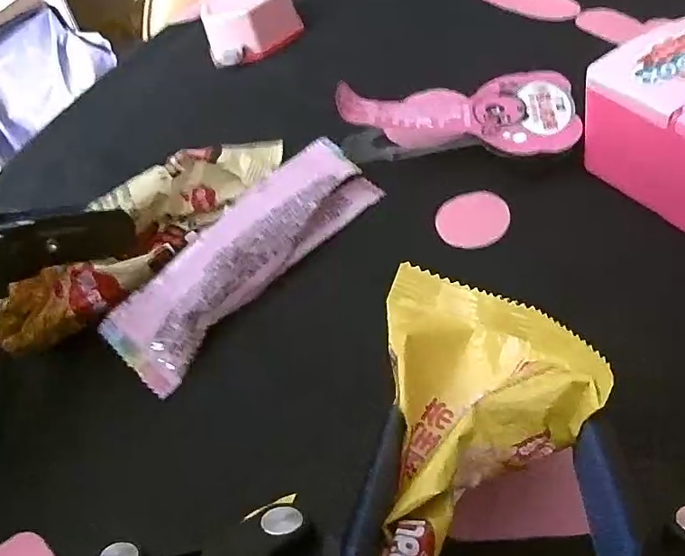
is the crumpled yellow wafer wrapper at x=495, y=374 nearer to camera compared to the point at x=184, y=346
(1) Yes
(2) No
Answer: (1) Yes
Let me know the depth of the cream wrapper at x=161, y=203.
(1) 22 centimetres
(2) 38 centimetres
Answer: (1) 22 centimetres
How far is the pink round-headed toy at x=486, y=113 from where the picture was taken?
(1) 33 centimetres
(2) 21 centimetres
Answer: (2) 21 centimetres
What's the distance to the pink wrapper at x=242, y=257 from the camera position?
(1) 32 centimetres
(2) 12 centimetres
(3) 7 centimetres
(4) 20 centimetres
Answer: (4) 20 centimetres
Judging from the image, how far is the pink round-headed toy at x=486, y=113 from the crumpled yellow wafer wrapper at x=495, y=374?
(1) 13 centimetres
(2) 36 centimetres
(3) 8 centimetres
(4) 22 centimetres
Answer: (1) 13 centimetres
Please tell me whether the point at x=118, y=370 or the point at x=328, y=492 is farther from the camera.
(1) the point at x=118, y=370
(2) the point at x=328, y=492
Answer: (1) the point at x=118, y=370
